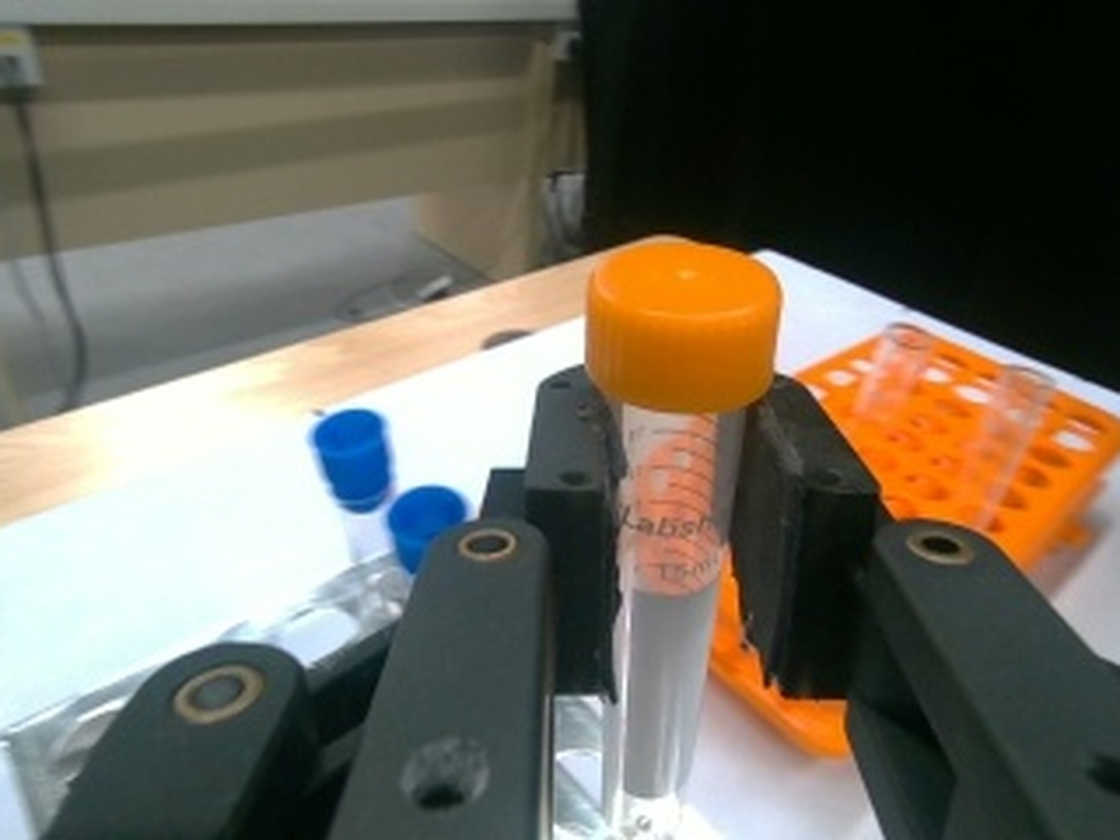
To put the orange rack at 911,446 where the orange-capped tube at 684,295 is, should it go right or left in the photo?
left

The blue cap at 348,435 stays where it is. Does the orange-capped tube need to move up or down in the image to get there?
down

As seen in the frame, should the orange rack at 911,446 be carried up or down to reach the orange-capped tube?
up

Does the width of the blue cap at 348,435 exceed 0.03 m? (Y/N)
N

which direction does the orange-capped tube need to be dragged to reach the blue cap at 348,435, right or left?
left

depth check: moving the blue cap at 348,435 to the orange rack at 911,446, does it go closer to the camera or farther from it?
farther

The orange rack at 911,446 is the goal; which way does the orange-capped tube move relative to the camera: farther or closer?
farther

